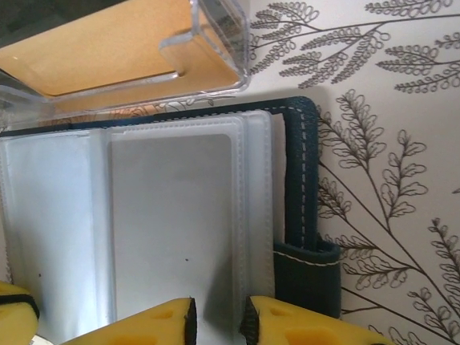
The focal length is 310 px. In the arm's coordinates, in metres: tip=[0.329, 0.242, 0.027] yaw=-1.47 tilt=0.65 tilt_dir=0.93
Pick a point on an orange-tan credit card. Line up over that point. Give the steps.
Orange-tan credit card: pixel (96, 56)
Spot straight below the gripper: (228, 307)
Offset right in the image ≈ -0.037 m
Offset up in the image ≈ 0.079 m
Image right, in the arm's axes = (cos(yaw), sin(yaw)) = (cos(-1.47), sin(-1.47)) = (0.101, -0.995)
Image up, in the arm's axes = (-sin(yaw), cos(yaw)) = (0.995, 0.101)
Move = offset right × image right + offset up × image up = -0.037 × (0.101, -0.995) + 0.079 × (0.995, 0.101) = (0.075, 0.045) m
New position = tip + move = (0.329, 0.242) + (0.075, 0.045) = (0.404, 0.287) m
Length of the move = √(0.075² + 0.045²) = 0.087 m
Lined up before moving (within 0.02 m)? 0.087 ≥ 0.02, so no
